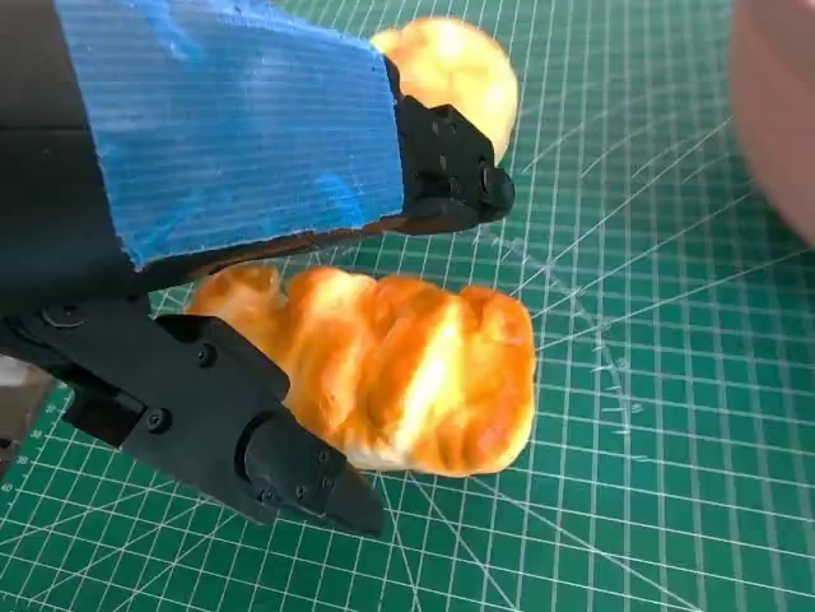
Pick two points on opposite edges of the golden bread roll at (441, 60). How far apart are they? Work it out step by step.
Actual span ~ 5.6 cm
Edges: (401, 31), (515, 115)
Span in the image = sqrt((515 - 401)**2 + (115 - 31)**2) = 142 px
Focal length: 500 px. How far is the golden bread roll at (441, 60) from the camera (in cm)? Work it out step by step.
Distance = focal length * actual span / span in the image = 500 * 5.6 / 142 = 19.7 cm
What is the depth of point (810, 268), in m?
0.18
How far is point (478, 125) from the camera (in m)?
0.19
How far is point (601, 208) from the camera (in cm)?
20.5
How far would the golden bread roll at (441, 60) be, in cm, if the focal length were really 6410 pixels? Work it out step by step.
Distance = focal length * actual span / span in the image = 6410 * 5.6 / 142 = 252.8 cm
